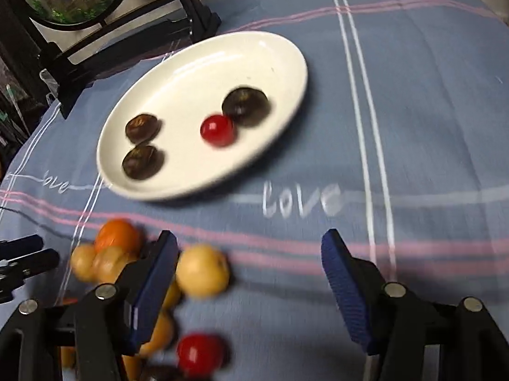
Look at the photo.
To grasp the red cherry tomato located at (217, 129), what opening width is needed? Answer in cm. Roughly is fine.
3 cm
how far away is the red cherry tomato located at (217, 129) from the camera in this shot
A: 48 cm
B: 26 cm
B
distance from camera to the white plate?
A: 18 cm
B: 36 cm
B
